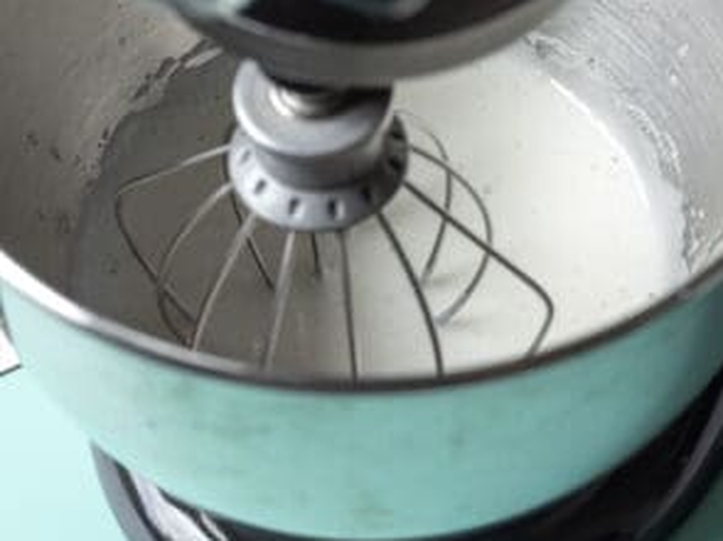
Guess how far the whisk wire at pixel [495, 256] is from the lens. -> Maybe 0.826 m.
